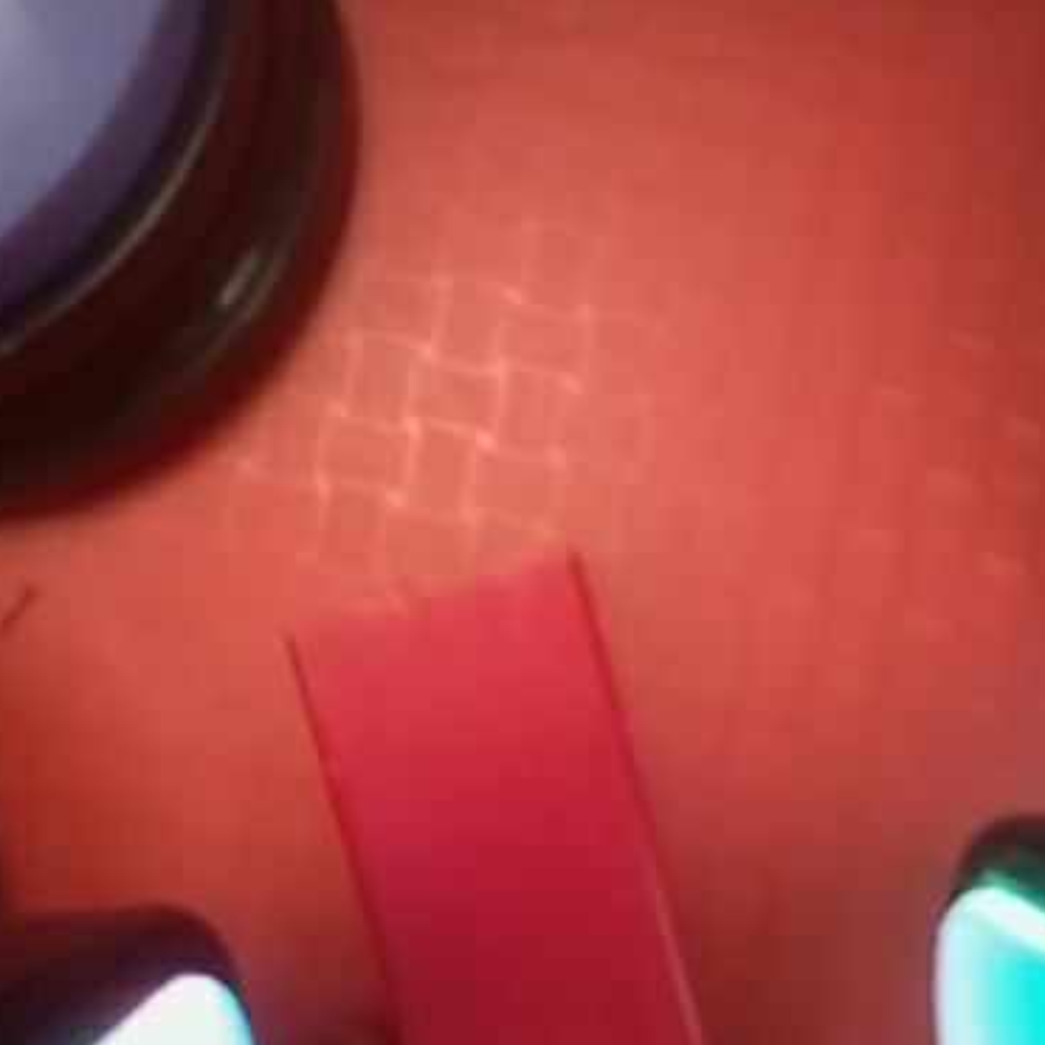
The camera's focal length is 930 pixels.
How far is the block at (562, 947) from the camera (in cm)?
8.7
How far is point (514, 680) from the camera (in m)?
0.089
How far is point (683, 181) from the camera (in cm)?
10.5
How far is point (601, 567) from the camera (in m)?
0.103
